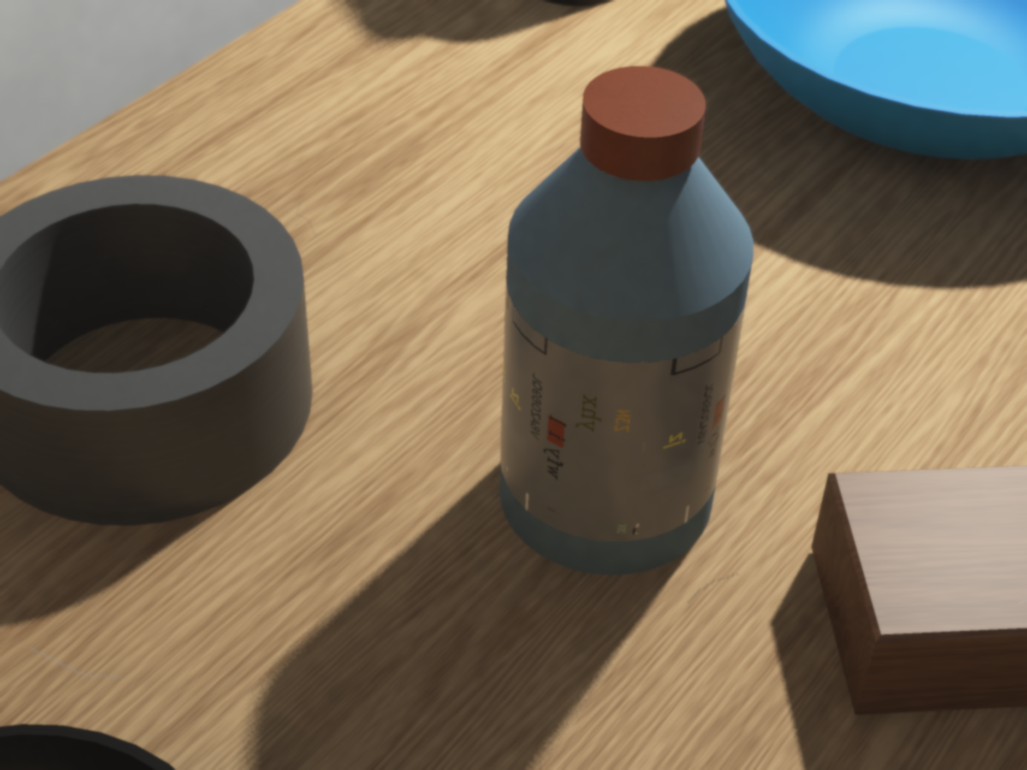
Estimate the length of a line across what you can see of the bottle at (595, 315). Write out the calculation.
Actual size: about 6.2 cm
Endpoints: (505, 302), (739, 338)
Apparent size = sqrt((739 - 505)^2 + (338 - 302)^2) = 237 px
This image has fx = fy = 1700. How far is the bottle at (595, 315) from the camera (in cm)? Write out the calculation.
Depth = focal length * actual size / apparent size = 1700 * 6.2 / 237 = 44.5 cm
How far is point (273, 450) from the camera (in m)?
0.511
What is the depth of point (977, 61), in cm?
67.9
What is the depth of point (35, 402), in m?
0.467
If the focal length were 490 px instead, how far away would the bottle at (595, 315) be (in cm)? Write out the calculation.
Depth = focal length * actual size / apparent size = 490 * 6.2 / 237 = 12.8 cm
